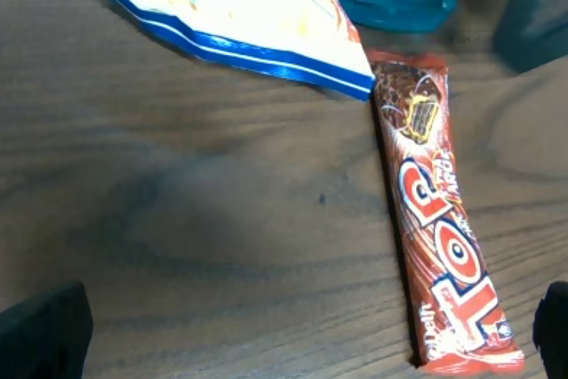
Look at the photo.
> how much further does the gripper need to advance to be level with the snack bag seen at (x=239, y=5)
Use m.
0.151
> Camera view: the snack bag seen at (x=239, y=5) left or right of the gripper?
left
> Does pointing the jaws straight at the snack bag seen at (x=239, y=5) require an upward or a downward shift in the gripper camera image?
up
